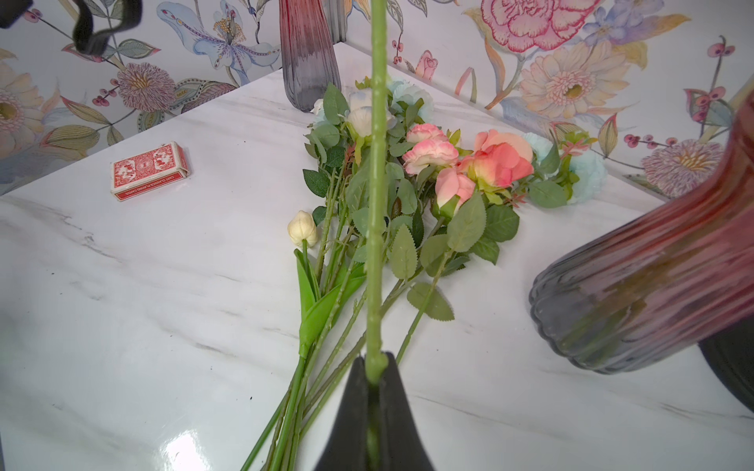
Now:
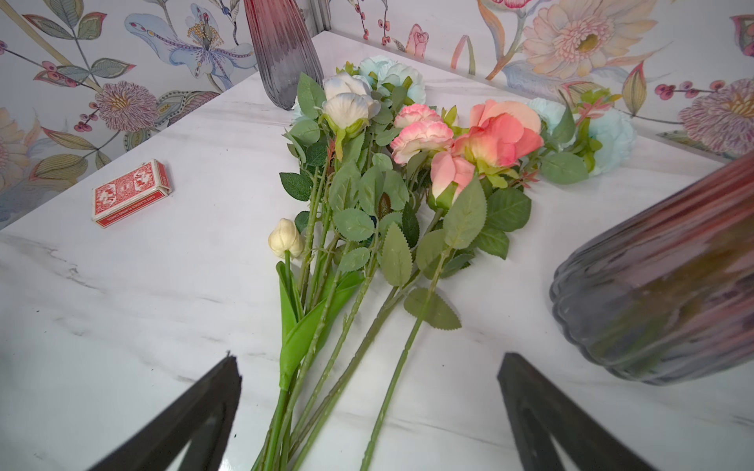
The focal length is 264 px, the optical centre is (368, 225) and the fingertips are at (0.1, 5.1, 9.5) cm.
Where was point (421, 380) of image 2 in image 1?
[419, 361]
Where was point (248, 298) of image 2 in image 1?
[264, 279]
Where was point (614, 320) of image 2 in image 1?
[578, 319]
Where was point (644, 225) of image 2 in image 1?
[605, 244]
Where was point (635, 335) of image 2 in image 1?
[593, 332]
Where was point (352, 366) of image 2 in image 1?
[359, 344]
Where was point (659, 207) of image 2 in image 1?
[618, 231]
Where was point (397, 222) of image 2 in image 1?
[406, 224]
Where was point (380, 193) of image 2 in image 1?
[394, 197]
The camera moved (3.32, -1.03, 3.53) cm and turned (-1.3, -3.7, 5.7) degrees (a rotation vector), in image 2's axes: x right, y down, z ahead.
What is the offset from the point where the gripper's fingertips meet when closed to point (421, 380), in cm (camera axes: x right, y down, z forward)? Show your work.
Same point in image 1: (419, 361)
Lens distortion: small
Corrected for the turn = (419, 361) rotated by (1.3, 3.7, -5.7) degrees = (449, 349)
Disparity in y = 349 - 380 = -31 px
Pixels from centre = 349 - 225 = 124 px
Depth = (focal length * move down - pixels from centre * move ahead) / disparity = (264 * (-1.03) - 124 * 3.53) / (-31) = (-271.92 - 437.72) / (-31) = -709.64 / (-31) = 22.9 cm
Right of the camera ≈ 4.6 cm
Down from the camera ≈ 12.6 cm
Offset = (right, down, depth) - fingertips = (4.6, 12.6, 22.9) - (0.1, 5.1, 9.5) = (4.5, 7.5, 13.4) cm
If I closed now, would that point be between the fingertips? no
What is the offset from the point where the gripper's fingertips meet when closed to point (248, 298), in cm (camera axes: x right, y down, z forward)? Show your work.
Same point in image 1: (264, 279)
Lens distortion: small
Corrected for the turn = (264, 279) rotated by (1.3, 3.7, -5.7) degrees = (289, 281)
Disparity in x = 289 - 248 = 41 px
Pixels from centre = 289 - 368 = -79 px
Depth = (focal length * move right - pixels from centre * move ahead) / disparity = (264 * 3.32 - (-79) * 3.53) / 41 = (876.48 - (-278.87)) / 41 = 1155.35 / 41 = 28.2 cm
Right of the camera ≈ -12.8 cm
Down from the camera ≈ 7.2 cm
Offset = (right, down, depth) - fingertips = (-12.8, 7.2, 28.2) - (0.1, 5.1, 9.5) = (-12.9, 2.1, 18.7) cm
If I closed now, would that point be between the fingertips? no
